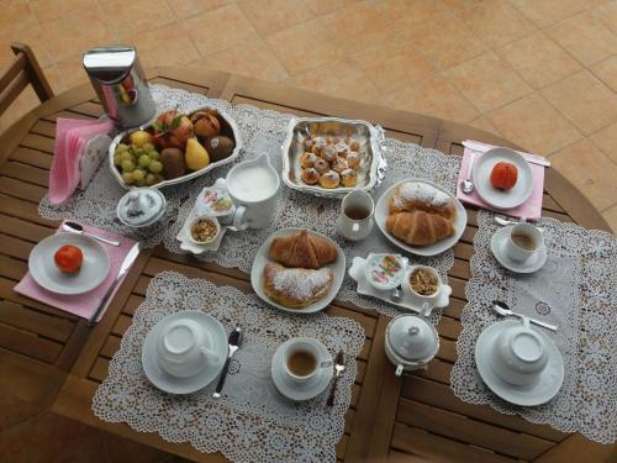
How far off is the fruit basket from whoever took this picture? 1.65 meters
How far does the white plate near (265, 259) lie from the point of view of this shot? 1.57 meters
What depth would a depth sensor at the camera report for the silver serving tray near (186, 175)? 1.65 meters
